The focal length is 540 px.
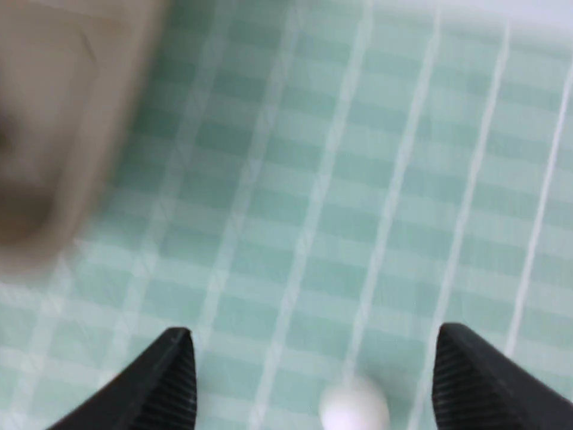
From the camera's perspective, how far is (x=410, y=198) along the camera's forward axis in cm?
36.1

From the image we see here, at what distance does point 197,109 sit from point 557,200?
0.25 m

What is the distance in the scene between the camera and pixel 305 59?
37.7cm

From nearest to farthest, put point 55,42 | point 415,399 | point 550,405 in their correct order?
point 550,405, point 415,399, point 55,42

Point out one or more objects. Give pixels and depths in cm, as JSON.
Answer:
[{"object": "small matte white ball", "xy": [353, 407], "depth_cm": 34.1}]

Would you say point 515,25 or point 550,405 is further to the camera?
point 515,25

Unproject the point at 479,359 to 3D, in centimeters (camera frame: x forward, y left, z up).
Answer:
(9.4, -3.4, -2.5)

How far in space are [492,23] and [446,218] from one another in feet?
0.45

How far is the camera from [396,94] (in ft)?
1.22

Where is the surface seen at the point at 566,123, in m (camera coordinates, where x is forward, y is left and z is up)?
(0.368, -0.190, 0.062)

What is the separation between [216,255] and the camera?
0.36 m

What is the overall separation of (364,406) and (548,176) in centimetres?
19.5

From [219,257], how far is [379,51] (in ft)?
0.59

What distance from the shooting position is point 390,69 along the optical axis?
375mm

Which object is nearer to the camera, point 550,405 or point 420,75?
point 550,405

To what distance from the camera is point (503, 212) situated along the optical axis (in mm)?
359

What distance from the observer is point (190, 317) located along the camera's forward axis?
0.35m

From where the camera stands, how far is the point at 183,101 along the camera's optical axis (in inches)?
14.71
